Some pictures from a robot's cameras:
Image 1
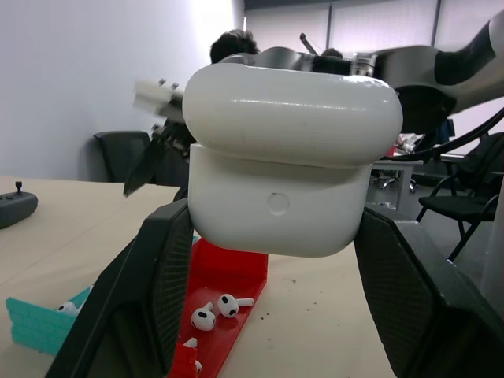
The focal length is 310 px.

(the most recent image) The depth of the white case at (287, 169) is 83 millimeters.
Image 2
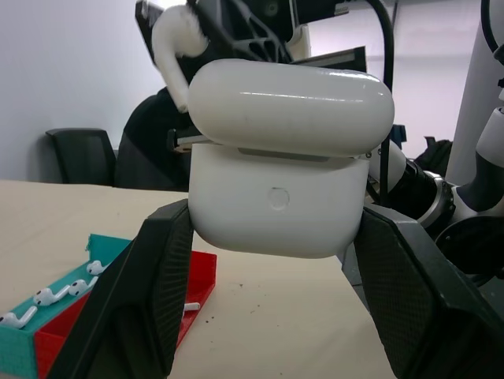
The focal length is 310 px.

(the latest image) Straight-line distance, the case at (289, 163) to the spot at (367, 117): 22 millimeters.
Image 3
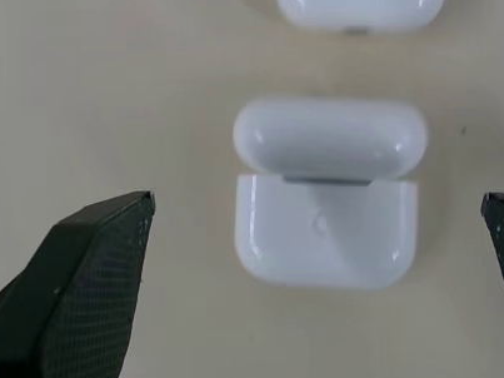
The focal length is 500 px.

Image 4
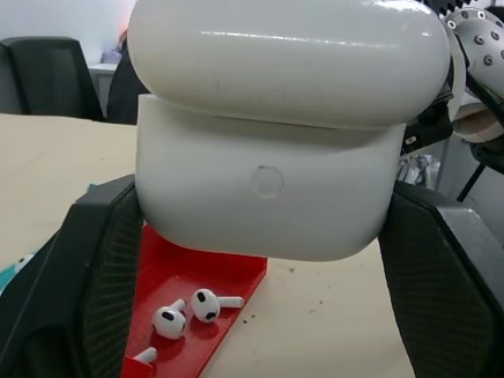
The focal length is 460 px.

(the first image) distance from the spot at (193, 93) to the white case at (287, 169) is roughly 30 millimeters
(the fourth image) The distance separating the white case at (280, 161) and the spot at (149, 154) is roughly 25 millimeters.
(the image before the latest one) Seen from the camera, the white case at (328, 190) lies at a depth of 116 millimeters.
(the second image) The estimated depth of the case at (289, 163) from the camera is 83 millimeters.
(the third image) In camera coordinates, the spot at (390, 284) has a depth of 110 millimeters.
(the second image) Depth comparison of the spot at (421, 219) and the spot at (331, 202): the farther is the spot at (421, 219).
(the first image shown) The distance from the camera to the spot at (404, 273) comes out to 65 millimeters.
